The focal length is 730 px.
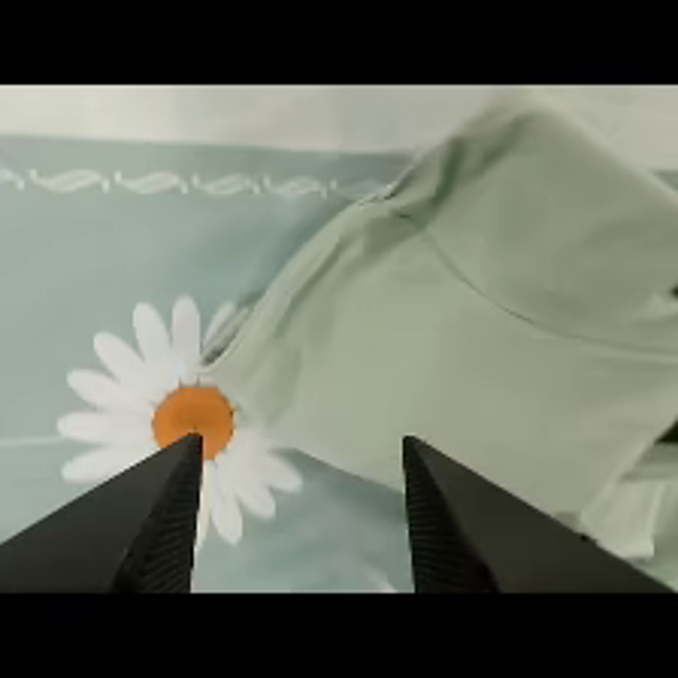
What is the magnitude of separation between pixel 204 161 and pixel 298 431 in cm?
13.5

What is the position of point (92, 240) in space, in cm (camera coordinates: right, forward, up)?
(-9.6, 31.3, 4.7)

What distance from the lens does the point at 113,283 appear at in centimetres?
31.7

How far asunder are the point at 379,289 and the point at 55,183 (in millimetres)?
160

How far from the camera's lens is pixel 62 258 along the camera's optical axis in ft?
1.01

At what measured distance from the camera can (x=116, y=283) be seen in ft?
1.04

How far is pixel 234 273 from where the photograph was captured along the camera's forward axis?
33.7 centimetres

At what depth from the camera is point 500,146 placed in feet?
1.26

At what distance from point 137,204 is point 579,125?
0.791 ft

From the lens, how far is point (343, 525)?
365mm

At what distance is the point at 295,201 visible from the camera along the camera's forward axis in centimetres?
34.8

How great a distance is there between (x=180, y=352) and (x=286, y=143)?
0.11m

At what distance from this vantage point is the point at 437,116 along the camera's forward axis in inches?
14.86

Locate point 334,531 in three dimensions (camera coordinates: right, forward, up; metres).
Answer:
(0.009, 0.363, -0.090)

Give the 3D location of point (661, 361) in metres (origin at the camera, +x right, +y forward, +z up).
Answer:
(0.198, 0.418, -0.006)

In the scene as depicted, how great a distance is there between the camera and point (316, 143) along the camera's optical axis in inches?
13.85

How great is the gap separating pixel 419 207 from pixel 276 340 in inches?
4.05

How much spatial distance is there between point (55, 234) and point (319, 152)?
0.13m
